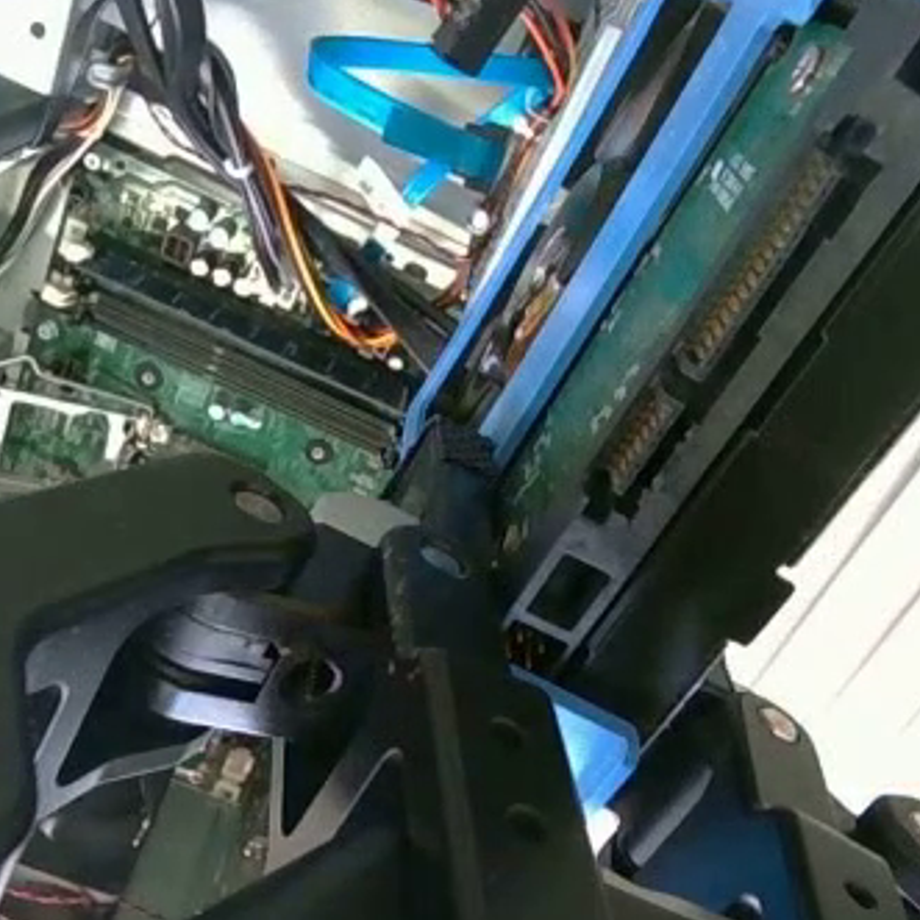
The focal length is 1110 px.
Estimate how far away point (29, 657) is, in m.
0.083
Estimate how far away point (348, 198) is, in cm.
37.4
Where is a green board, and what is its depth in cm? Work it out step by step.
Pixel: (768, 132)
Endpoints: (503, 544), (836, 31)
Size in pixels = √((836 - 503)² + (544 - 31)²) = 612 px
Actual size ≈ 6.6 cm
Depth = focal length · actual size / size in pixels = 1110 · 6.6 / 612 = 12.0 cm
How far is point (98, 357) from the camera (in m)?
0.448
